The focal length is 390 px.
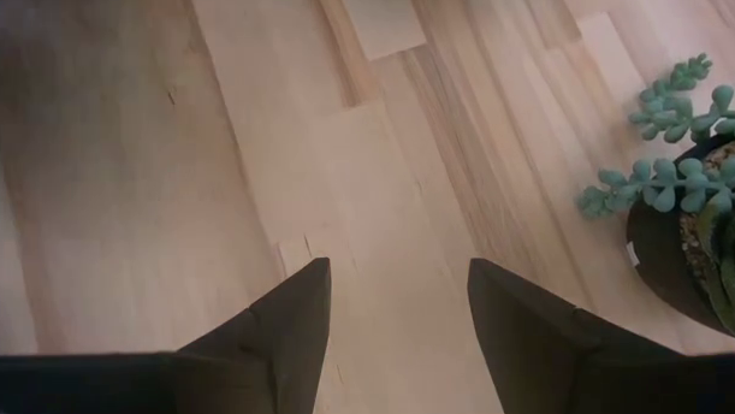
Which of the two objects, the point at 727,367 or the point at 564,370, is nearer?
the point at 727,367

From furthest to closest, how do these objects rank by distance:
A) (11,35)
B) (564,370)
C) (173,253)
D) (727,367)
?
(11,35)
(173,253)
(564,370)
(727,367)

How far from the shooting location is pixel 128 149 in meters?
0.239

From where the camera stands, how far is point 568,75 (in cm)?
24.8

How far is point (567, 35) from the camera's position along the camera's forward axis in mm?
254

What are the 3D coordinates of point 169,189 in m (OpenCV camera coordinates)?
(-0.120, -0.011, 0.234)

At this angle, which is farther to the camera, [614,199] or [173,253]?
[173,253]

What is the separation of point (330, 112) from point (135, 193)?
128 mm

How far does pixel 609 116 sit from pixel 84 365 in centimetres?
28.3

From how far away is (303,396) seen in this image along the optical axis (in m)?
0.078

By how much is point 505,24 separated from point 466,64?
0.131 feet

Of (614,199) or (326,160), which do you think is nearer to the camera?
(614,199)

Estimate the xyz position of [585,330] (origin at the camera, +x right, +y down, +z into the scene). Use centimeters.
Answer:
(3.7, 2.1, 6.6)

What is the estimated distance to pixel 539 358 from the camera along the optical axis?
0.071 metres

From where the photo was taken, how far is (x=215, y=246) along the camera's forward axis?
0.746 ft

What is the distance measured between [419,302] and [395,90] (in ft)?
0.428

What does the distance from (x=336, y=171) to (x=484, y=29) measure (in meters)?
0.136

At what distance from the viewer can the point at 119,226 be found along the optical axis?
0.754 feet

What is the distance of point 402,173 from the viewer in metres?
0.236

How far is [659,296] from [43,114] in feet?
1.241

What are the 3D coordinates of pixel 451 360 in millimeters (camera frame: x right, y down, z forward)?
(47, 85, 216)

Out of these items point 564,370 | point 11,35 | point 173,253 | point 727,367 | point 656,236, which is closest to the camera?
point 727,367

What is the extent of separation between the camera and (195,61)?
9.85 inches
